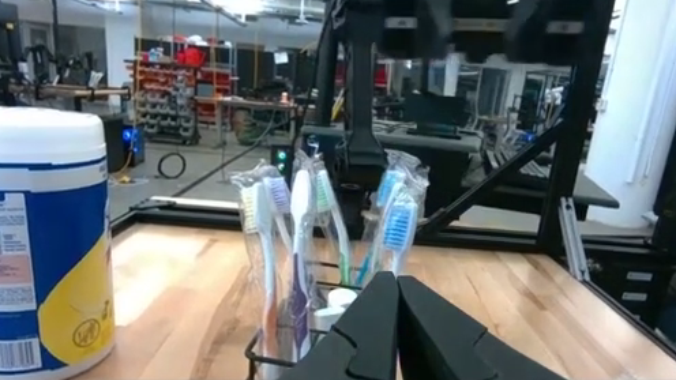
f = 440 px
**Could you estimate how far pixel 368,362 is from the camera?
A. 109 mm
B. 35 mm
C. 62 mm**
C

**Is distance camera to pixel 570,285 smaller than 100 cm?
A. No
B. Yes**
B

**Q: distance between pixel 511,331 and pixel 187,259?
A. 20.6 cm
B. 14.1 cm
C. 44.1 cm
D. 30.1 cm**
C

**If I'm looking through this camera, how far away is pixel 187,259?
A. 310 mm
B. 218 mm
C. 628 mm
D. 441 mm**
C

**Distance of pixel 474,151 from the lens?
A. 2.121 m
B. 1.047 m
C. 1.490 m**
B

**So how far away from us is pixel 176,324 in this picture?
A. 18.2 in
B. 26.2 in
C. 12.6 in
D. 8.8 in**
A

